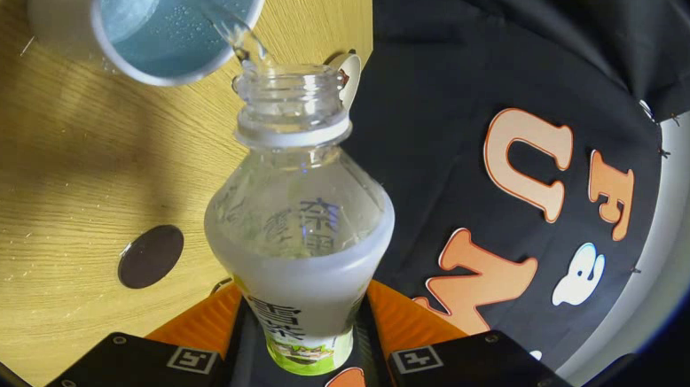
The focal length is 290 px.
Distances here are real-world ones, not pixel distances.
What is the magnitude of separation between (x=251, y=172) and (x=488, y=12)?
105.4 centimetres

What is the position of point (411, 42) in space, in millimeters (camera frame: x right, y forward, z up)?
(215, 749, 512)

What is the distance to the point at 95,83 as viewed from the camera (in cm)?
12.7

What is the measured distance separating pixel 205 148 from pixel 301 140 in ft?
0.89

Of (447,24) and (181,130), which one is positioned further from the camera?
(447,24)

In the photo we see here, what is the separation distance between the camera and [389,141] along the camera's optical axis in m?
0.69

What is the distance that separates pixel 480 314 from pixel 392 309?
0.66 m

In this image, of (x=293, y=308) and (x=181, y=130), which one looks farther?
(x=181, y=130)

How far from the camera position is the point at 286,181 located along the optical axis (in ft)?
0.27

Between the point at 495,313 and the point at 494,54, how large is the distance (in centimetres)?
84.4

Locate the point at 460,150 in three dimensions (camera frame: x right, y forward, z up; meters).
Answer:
(0.291, 0.679, 0.113)

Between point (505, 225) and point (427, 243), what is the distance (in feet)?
0.69

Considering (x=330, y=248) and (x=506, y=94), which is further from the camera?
(x=506, y=94)

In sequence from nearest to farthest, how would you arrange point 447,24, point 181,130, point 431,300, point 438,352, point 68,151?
point 438,352
point 68,151
point 181,130
point 431,300
point 447,24

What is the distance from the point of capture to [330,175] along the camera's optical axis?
0.09 metres

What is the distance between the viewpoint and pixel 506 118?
2.273 feet

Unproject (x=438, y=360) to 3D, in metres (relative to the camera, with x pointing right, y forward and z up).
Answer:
(0.031, 0.073, -0.061)

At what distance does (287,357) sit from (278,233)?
0.381ft

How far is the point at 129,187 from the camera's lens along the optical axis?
209mm

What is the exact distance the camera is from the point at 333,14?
1.261 ft

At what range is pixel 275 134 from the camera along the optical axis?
72mm

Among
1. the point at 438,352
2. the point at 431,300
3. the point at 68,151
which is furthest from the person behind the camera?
the point at 431,300

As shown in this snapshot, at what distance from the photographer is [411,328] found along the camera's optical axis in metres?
0.10
